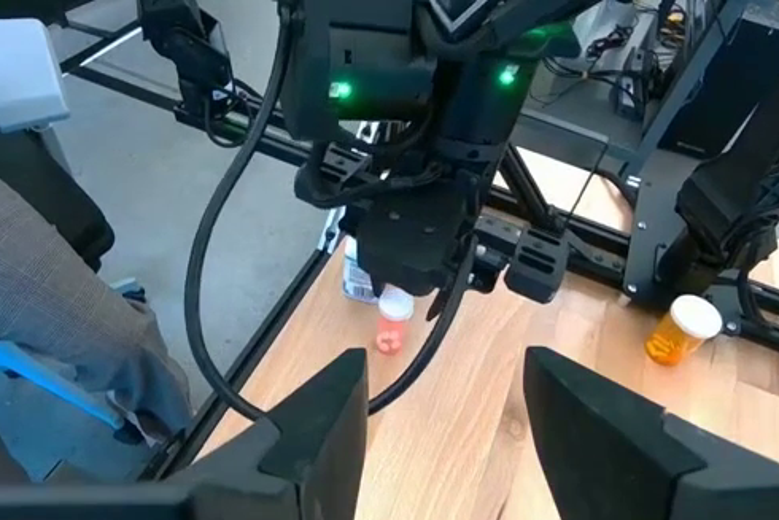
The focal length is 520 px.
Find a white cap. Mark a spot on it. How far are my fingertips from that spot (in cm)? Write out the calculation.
Where the fingertips would meet: pixel (452, 370), depth ≈ 10.9 cm
White cap: pixel (697, 318), depth ≈ 48.0 cm
Forward = object depth - fingertip depth = 48.0 - 10.9 = 37.1 cm
Right of the fingertips ≈ 26.6 cm
Down from the fingertips ≈ 1.5 cm
Total distance = √(forward² + right² + down²) = √(37.1² + 26.6² + 1.5²) = 45.7 cm
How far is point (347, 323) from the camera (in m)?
0.459
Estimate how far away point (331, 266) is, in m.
0.495
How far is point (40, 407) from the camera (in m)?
1.242
